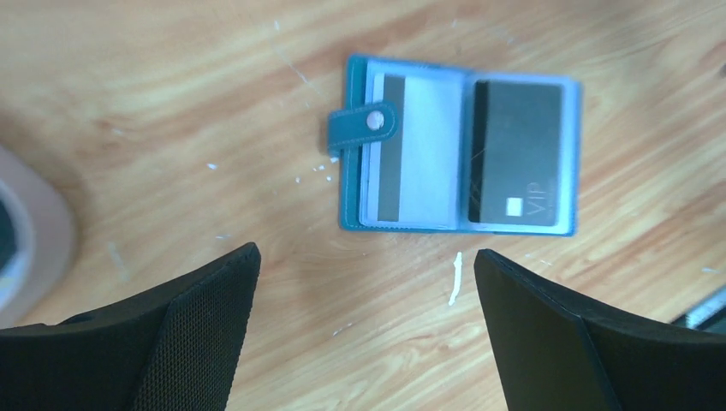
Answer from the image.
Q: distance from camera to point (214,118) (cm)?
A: 20.8 cm.
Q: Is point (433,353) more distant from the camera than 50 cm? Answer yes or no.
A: No.
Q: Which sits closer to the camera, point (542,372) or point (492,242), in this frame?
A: Point (542,372).
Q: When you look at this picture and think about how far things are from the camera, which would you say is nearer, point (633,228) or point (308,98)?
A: Point (308,98).
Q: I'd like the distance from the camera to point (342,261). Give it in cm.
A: 22.2 cm.
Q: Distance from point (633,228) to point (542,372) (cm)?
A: 22.6 cm.
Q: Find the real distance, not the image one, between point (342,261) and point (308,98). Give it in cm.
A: 9.9 cm.
